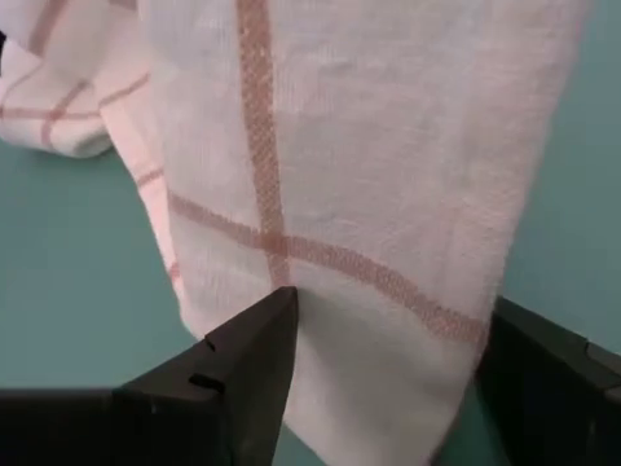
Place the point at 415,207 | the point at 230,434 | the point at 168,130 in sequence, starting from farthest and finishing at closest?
the point at 168,130, the point at 415,207, the point at 230,434

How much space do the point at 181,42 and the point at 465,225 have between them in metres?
0.083

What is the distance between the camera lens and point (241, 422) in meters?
0.066

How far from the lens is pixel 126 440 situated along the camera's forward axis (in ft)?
0.125

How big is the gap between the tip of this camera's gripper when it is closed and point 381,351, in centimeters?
1.2

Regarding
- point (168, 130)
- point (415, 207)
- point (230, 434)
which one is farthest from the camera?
point (168, 130)

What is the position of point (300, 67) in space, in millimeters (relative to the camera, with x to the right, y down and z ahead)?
(-2, -35, 90)

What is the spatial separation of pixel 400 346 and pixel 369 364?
12mm

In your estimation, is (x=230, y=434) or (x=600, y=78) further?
(x=600, y=78)

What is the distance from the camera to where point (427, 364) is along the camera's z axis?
0.315ft

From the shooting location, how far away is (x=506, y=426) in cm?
8.2

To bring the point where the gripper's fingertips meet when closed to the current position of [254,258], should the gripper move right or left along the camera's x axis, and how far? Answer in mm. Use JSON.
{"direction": "left", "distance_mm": 34}

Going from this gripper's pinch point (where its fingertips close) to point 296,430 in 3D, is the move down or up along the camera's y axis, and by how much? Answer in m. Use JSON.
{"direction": "down", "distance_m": 0.039}

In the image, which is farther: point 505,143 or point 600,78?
point 600,78

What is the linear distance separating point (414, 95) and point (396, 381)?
0.221ft

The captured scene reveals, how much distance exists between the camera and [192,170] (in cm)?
12.1

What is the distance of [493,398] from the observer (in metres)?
0.087

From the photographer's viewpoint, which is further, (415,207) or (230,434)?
(415,207)

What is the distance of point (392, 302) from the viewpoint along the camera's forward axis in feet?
0.311

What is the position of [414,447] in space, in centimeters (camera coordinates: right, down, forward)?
(2.7, 5.5, 10.6)

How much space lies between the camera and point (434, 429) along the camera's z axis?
102 millimetres

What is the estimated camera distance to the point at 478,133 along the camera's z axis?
7.4 centimetres

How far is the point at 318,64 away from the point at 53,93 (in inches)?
6.88

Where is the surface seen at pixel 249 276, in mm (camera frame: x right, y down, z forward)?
(-17, 12, 120)

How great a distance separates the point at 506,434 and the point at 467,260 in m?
0.036

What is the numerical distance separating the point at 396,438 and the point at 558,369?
5.6cm

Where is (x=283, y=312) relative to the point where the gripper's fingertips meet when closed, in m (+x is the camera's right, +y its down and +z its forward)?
(-0.024, -0.002, -0.018)
